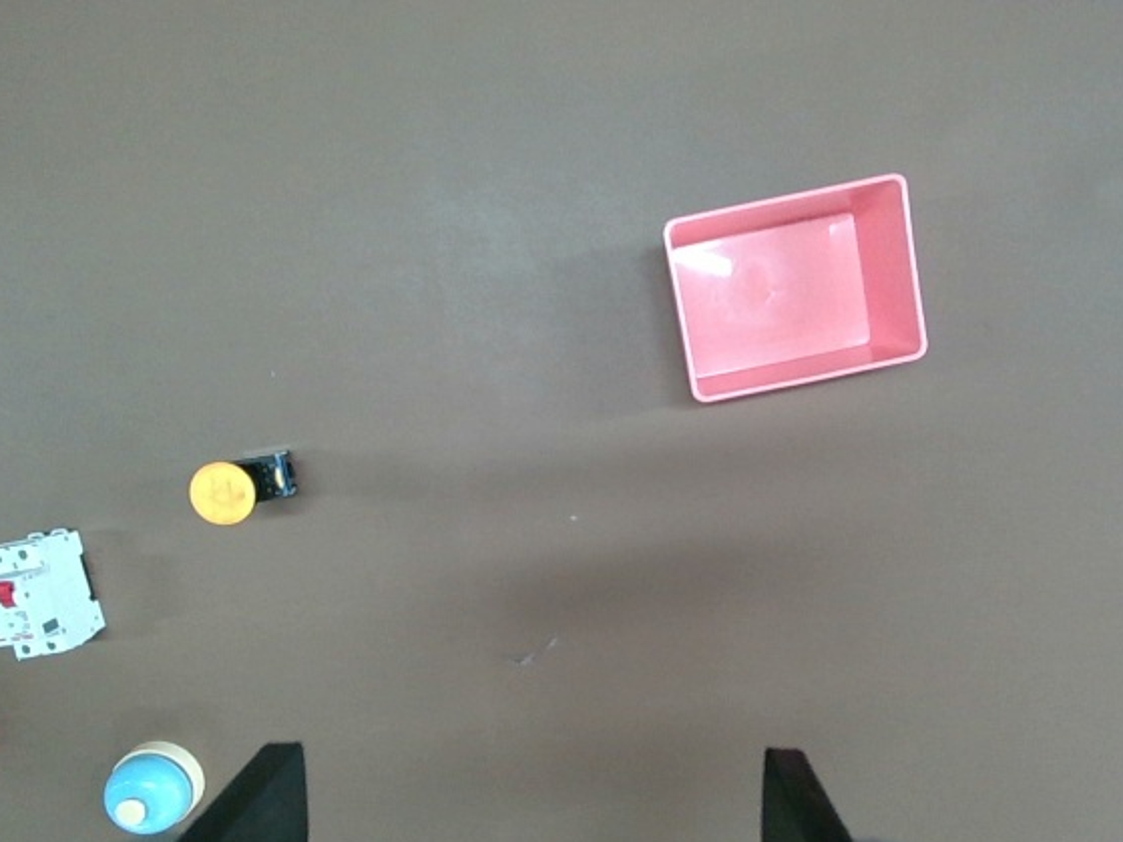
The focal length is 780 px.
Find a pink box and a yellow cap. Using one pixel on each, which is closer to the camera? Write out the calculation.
Pink box: at (796, 286), depth: about 52.7 cm
Yellow cap: at (223, 497), depth: about 46.8 cm
Depths: 46.8 < 52.7
Answer: yellow cap
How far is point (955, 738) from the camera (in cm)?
59.3
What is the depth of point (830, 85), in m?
0.505
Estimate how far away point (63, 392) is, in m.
0.532
